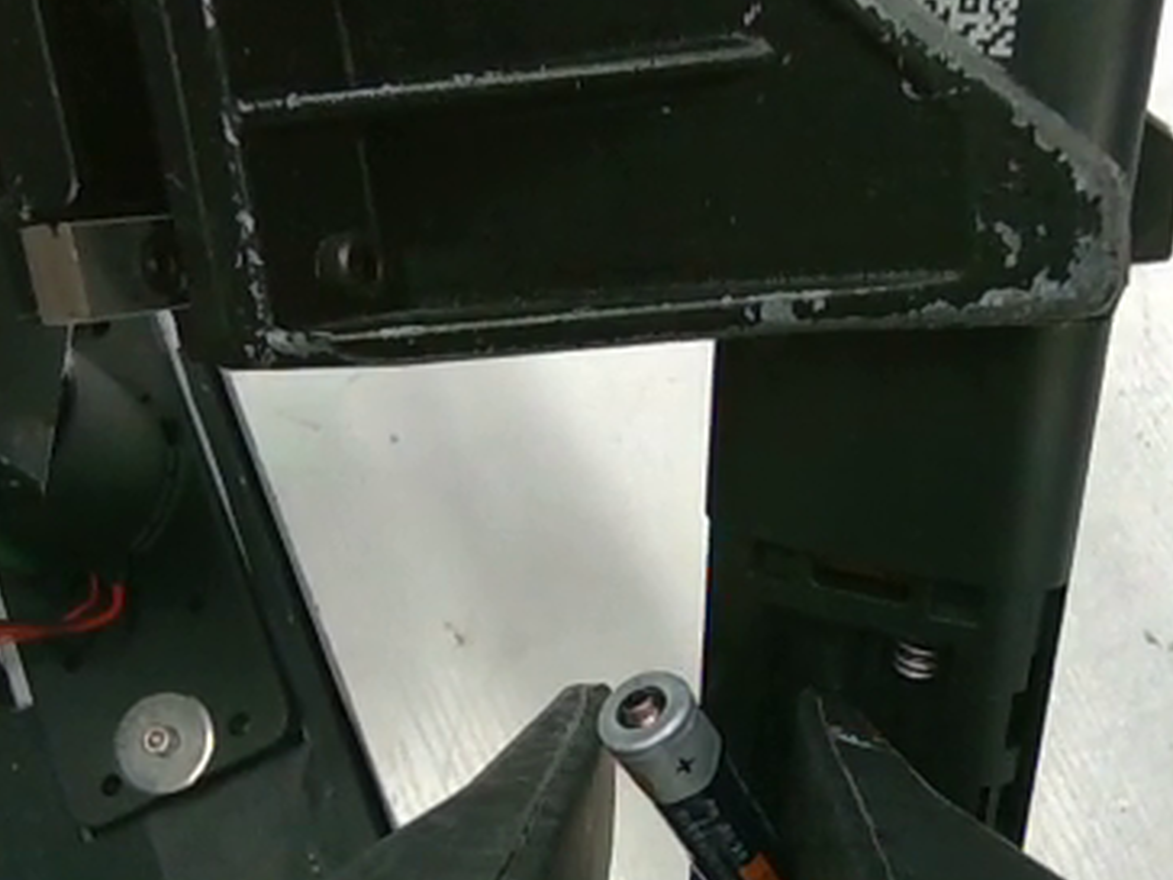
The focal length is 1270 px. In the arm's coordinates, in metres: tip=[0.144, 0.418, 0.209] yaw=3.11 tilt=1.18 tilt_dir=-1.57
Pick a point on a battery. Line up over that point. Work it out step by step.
Battery: pixel (655, 726)
Where the gripper would land: (699, 722)
Error right in the image: about -0.002 m
Error up in the image: about -0.004 m
Image right, in the arm's axes = (cos(yaw), sin(yaw)) = (cos(3.11), sin(3.11)) = (-1.000, 0.032)
Image up, in the arm's axes = (-sin(yaw), cos(yaw)) = (-0.032, -1.000)
Move = error right * image right + error up * image up = -0.002 * (-1.000, 0.032) + (-0.004) * (-0.032, -1.000) = (0.002, 0.004) m
Goal = tip + move = (0.144, 0.418) + (0.002, 0.004) = (0.146, 0.422) m
Length of the move = sqrt(0.002^2 + 0.004^2) = 0.004 m
Lined up already (within 0.02 m)? 0.004 < 0.02, so yes
